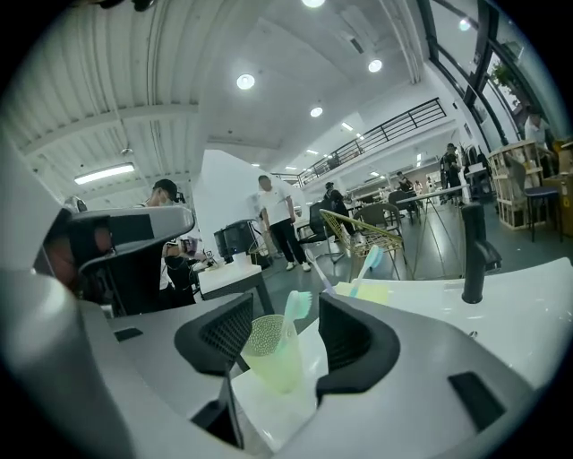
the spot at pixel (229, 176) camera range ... 11 feet
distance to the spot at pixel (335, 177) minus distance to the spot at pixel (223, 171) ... 6 feet
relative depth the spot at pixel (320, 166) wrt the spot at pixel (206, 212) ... 11 feet
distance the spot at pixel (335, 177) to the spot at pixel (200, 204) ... 16 feet
